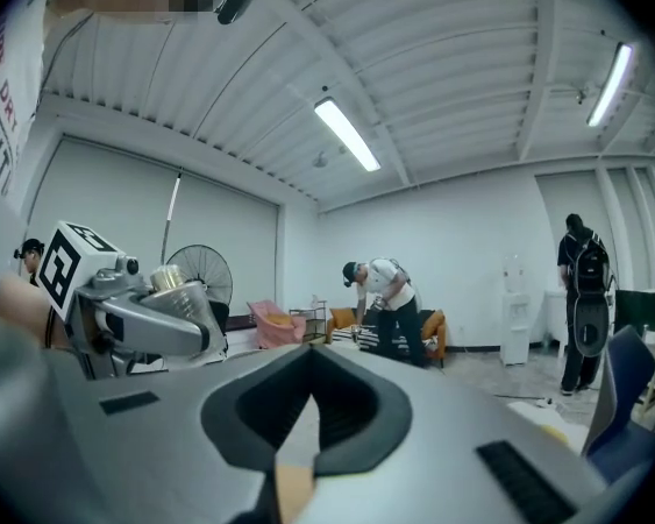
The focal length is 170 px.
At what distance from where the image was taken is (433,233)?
2609 mm

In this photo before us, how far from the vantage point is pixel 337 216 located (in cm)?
361.9

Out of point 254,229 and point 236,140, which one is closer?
point 236,140

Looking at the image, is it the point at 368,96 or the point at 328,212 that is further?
the point at 328,212

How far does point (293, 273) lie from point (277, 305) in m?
0.644

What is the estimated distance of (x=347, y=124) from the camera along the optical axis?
4.500 feet

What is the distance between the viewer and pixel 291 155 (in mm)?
2261

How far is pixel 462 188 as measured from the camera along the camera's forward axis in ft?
7.769

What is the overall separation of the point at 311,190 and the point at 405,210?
180.6 centimetres

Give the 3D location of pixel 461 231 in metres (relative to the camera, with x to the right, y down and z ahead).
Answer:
(2.090, -0.462, 2.368)

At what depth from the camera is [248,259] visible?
8.565 feet

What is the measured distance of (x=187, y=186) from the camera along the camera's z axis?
1.852 metres

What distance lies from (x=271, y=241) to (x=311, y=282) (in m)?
1.105

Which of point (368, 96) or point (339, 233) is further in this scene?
point (339, 233)

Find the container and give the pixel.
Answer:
(177, 282)

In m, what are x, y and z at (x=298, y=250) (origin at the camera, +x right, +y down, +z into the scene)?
(-0.540, -0.206, 3.220)

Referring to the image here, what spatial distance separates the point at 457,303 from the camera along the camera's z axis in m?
2.304

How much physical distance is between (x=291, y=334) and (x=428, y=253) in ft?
7.812
